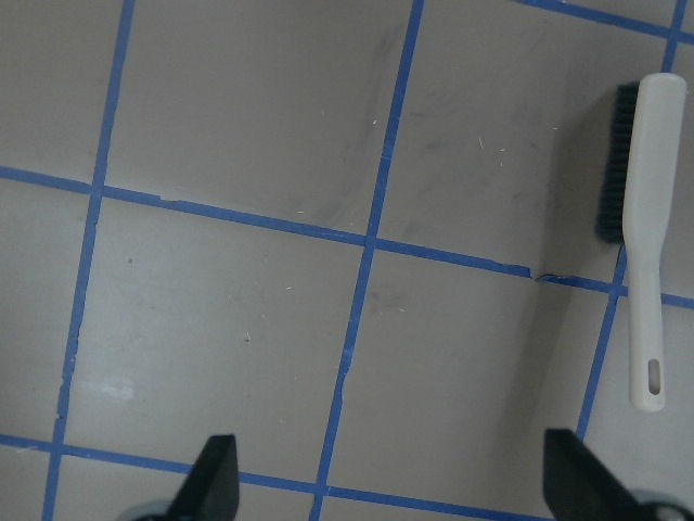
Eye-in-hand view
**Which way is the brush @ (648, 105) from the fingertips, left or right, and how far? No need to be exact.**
right: 0.23 m

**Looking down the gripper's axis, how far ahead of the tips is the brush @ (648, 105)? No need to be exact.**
0.27 m

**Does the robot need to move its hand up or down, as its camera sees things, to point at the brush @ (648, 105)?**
up

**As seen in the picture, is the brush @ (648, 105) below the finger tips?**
no

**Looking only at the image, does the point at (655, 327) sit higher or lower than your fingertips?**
higher

